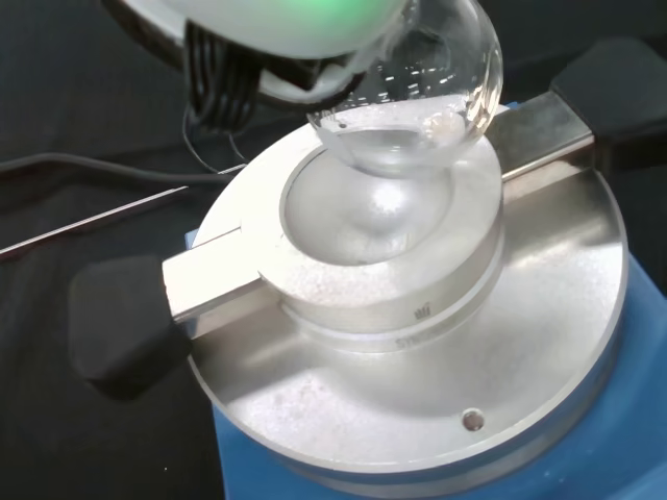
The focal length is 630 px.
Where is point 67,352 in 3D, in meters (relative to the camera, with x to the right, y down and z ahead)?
(-0.138, 0.052, 0.330)

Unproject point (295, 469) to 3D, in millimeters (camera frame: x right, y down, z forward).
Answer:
(-13, 67, 197)

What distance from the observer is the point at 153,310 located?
18.2cm

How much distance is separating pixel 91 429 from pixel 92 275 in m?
0.137

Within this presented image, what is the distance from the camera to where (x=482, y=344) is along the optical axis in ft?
0.582

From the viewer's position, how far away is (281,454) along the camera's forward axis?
0.570ft

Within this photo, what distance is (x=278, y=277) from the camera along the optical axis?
0.574 feet

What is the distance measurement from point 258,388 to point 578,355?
8.9 cm

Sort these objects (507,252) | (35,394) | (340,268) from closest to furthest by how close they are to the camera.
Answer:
(340,268) < (507,252) < (35,394)

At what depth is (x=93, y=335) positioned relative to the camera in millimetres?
180

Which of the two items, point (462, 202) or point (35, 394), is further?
point (35, 394)

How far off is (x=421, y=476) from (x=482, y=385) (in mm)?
29

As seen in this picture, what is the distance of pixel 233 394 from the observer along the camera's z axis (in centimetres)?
18.6

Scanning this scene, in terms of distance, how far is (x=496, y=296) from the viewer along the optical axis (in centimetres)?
18.5

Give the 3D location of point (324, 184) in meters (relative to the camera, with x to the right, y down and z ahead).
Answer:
(-0.004, -0.021, 0.202)

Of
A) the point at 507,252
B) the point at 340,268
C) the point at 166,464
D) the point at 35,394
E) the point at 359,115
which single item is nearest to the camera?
the point at 359,115

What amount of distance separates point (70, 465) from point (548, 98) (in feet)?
0.831

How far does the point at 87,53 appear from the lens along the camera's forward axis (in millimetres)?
497

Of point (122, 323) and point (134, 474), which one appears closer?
point (122, 323)

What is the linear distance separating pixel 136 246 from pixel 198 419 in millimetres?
120

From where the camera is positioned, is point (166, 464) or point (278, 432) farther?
point (166, 464)

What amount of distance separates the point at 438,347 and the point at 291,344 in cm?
4.4

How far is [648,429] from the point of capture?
187 millimetres
